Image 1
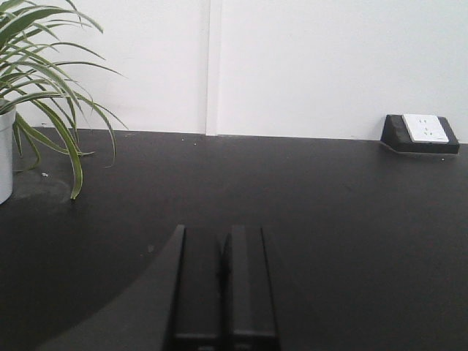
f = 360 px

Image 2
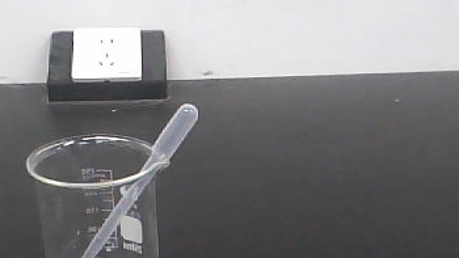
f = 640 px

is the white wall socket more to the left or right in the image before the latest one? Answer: right
